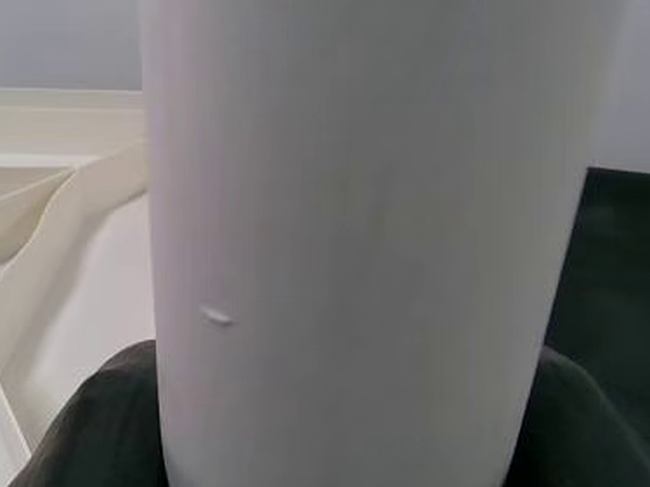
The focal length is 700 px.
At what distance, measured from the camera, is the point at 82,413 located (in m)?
0.064

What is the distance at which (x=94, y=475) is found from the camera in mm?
57

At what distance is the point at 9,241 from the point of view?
1.115ft

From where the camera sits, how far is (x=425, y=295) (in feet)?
0.176

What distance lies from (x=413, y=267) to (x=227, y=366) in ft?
0.055

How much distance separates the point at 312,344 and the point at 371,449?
0.41 inches

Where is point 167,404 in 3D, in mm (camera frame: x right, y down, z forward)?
(-14, 15, 63)

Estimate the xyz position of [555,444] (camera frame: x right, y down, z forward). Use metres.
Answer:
(0.021, 0.018, 0.064)

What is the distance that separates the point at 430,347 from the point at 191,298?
0.064 ft

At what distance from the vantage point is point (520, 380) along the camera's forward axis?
2.45 inches

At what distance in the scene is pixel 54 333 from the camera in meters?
0.273

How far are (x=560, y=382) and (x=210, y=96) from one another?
0.044 metres

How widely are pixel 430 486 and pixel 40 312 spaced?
10.31 inches

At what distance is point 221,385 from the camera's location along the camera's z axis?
56 millimetres

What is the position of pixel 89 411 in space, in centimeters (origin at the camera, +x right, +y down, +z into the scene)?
(-2.2, 1.6, 6.4)

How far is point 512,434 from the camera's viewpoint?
0.212ft

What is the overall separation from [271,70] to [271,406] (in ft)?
0.084

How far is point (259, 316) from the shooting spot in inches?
2.12
